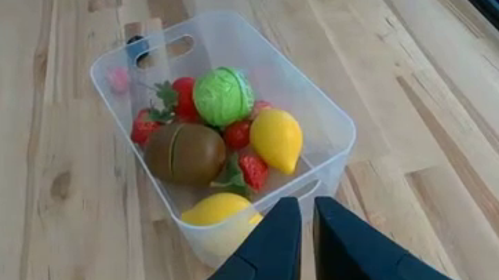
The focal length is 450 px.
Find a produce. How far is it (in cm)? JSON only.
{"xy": [223, 91], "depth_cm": 36.9}
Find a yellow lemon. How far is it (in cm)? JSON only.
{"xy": [276, 131], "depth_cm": 32.9}
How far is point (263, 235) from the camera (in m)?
0.08
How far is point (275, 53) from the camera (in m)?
0.37
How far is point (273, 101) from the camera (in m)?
0.41
